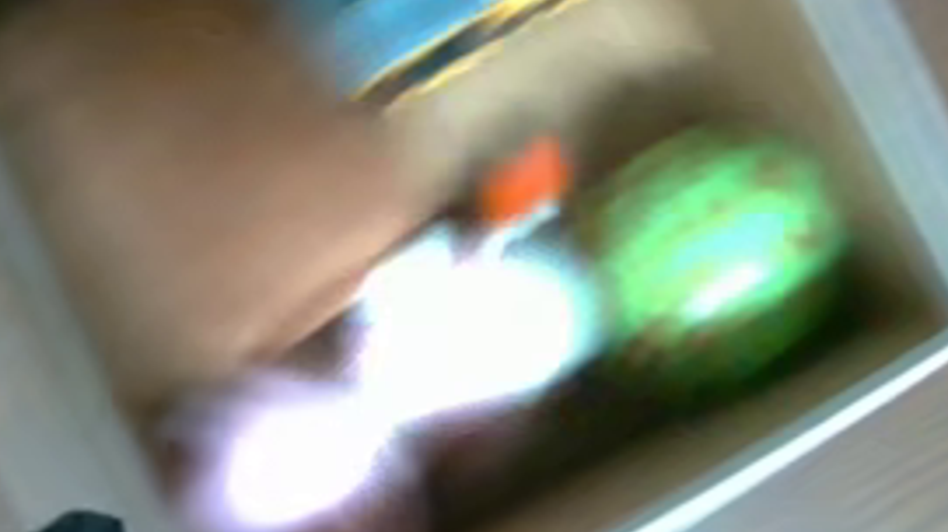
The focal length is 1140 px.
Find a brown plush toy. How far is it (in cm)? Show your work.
Location: (215, 176)
Edges: (46, 232), (316, 70)
Size in the image = sqrt((316 - 46)**2 + (232 - 70)**2) = 315 px
Physical size ~ 6.6 cm
Distance = focal length * physical size / size in the image = 1140 * 6.6 / 315 = 23.9 cm
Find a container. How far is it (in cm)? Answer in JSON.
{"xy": [750, 26], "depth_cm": 28.5}
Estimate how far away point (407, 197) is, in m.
0.277
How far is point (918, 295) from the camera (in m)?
0.263
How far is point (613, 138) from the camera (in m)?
0.341
